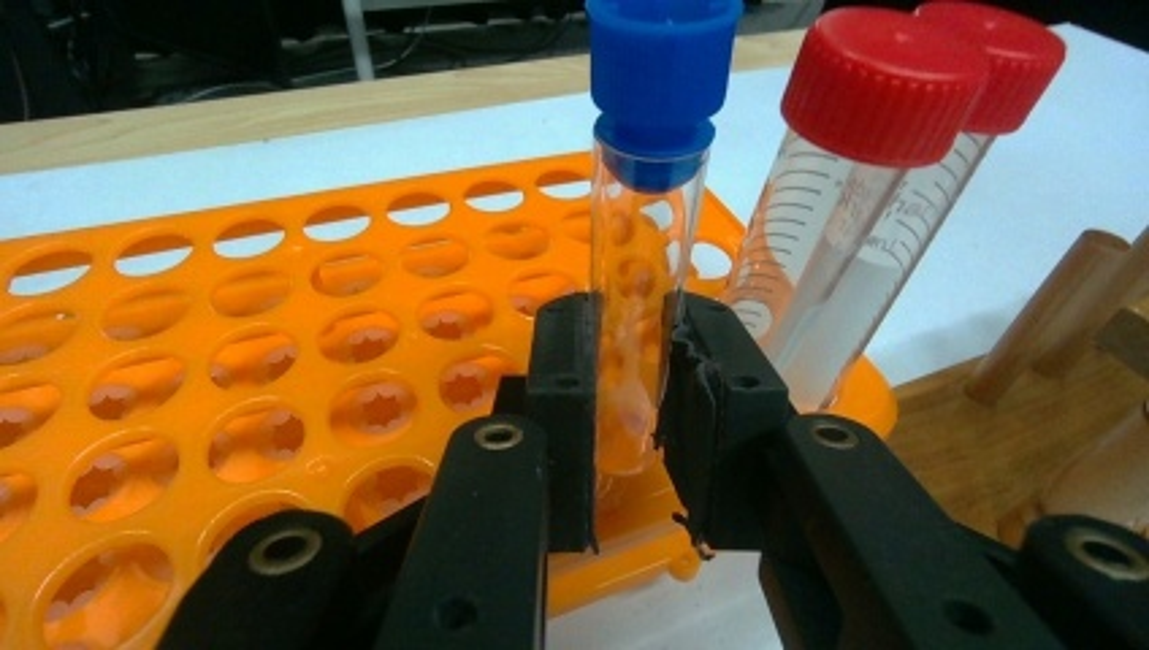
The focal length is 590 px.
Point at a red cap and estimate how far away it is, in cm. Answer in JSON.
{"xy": [887, 77], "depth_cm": 6.2}
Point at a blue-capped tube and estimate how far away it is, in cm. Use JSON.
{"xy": [659, 39], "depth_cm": 5.7}
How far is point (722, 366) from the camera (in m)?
0.076
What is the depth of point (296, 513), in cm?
6.3
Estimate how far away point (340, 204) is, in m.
0.167
